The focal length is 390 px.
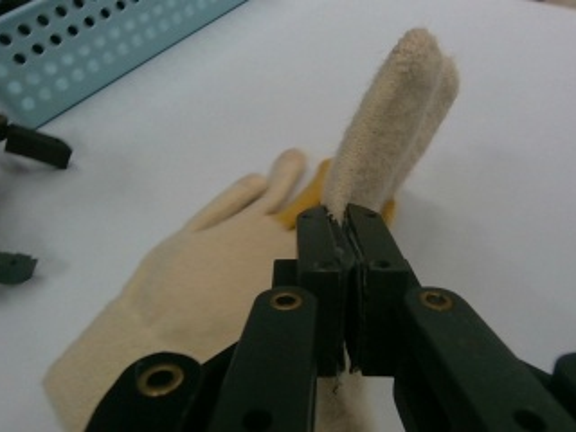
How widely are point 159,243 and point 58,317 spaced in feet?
0.224

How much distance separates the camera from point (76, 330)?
0.726 ft

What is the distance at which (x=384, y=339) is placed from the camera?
7.9cm

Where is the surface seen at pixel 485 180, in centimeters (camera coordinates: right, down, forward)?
(12.2, -2.2, 23.7)

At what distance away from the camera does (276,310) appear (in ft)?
0.226

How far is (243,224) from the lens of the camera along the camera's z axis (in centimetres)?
22.8

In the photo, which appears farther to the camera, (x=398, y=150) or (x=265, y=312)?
(x=398, y=150)

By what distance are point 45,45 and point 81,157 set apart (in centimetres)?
9.0

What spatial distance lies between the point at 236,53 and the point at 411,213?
0.230 metres

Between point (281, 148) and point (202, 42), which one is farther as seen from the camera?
point (202, 42)

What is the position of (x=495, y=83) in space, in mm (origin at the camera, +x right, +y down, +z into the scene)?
(157, -100, 287)

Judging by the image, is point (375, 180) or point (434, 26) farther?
point (434, 26)

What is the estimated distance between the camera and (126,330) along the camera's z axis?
20.7 cm

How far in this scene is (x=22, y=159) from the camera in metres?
0.314

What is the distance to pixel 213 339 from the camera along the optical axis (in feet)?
0.624

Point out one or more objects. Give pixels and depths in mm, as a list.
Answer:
- flat glove [191, 270]: 214 mm
- held glove [393, 116]: 136 mm

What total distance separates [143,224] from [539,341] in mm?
233

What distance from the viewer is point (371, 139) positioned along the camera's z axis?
0.451 ft
